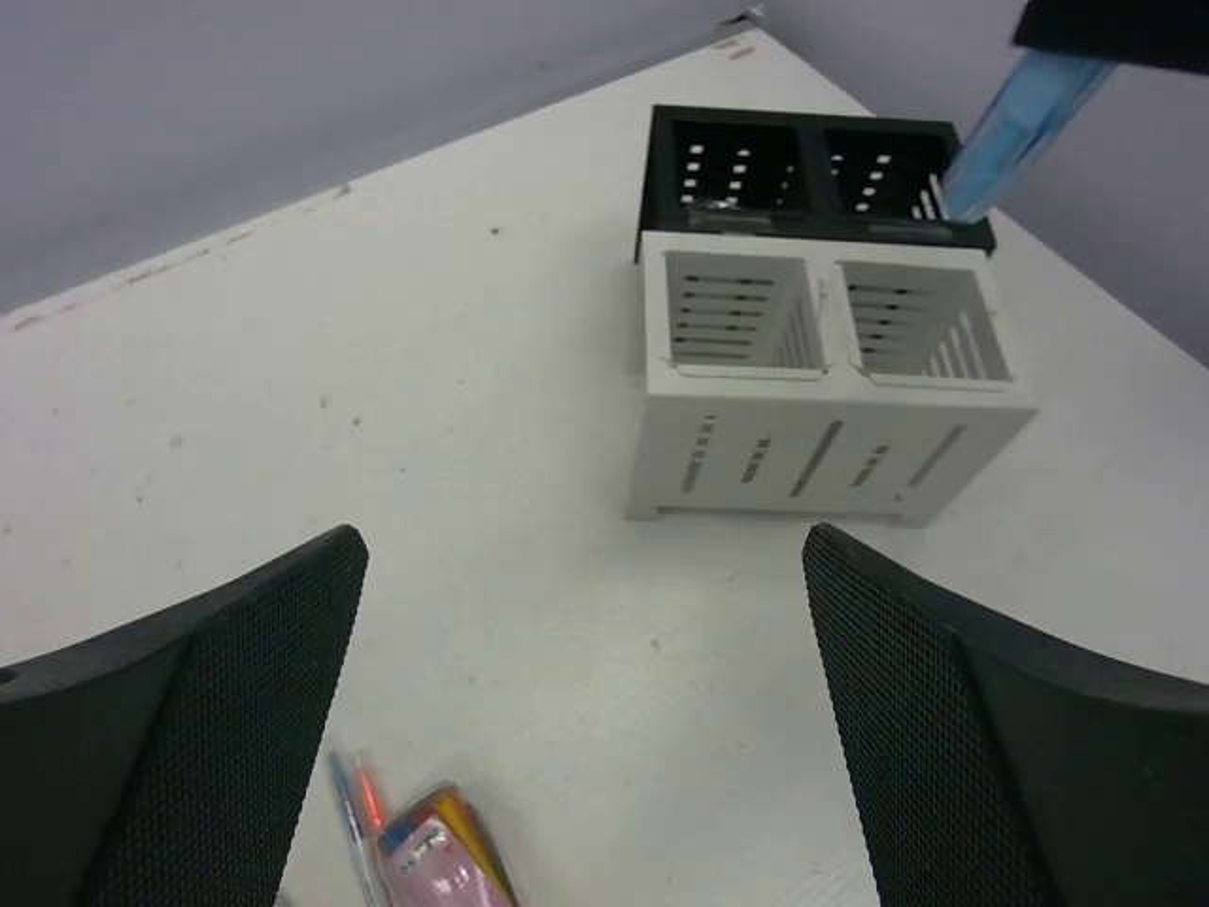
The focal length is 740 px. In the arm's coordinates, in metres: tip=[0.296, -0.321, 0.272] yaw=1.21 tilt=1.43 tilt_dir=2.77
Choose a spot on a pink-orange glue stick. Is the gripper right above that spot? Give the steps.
Pink-orange glue stick: at (446, 860)
Going straight down, the gripper lands at: (569, 796)
Offset right in the image ~ -0.051 m
Offset up in the image ~ -0.031 m
Image right, in the arm's axes = (cos(yaw), sin(yaw)) = (cos(1.21), sin(1.21)) = (0.353, 0.936)
Image up, in the arm's axes = (-sin(yaw), cos(yaw)) = (-0.936, 0.353)
Move = offset right * image right + offset up * image up = -0.051 * (0.353, 0.936) + (-0.031) * (-0.936, 0.353) = (0.011, -0.059) m
Target = tip + move = (0.296, -0.321) + (0.011, -0.059) = (0.307, -0.380) m
Distance to move = sqrt(0.011**2 + (-0.059)**2) = 0.060 m
Lined up (within 0.02 m)? 0.060 >= 0.02, so no
